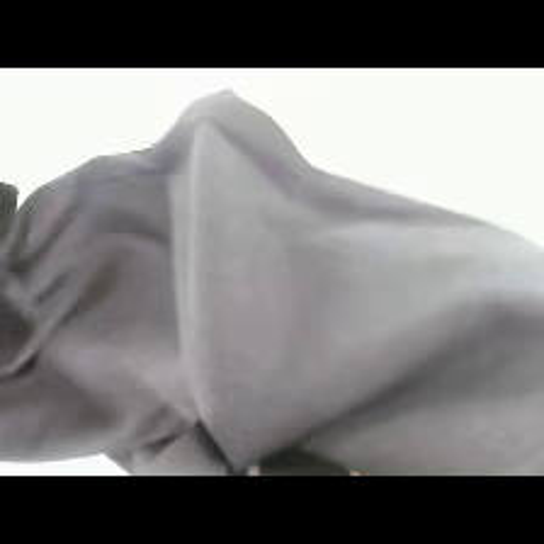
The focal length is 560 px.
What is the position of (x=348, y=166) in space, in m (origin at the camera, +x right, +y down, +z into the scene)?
(0.044, -0.053, 0.218)

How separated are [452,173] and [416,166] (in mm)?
13

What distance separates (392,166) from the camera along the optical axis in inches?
8.16

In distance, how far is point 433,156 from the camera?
0.646ft

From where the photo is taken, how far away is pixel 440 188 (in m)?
0.198

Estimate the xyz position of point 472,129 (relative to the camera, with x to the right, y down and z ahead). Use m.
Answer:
(0.079, -0.058, 0.186)

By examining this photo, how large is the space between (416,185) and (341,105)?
42mm

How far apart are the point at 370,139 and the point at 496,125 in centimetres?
4.4

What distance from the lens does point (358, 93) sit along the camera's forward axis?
206mm

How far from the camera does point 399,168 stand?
0.206m

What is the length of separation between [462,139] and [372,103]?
0.035m

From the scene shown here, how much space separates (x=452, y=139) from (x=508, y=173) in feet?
0.072

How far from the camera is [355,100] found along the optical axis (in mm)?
208

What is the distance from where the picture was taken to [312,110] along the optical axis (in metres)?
0.220

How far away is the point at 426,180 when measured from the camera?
0.201 metres

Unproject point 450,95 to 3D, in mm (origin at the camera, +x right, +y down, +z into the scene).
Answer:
(72, -69, 188)

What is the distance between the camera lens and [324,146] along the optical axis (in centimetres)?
22.3

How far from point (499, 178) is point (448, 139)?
0.022 metres
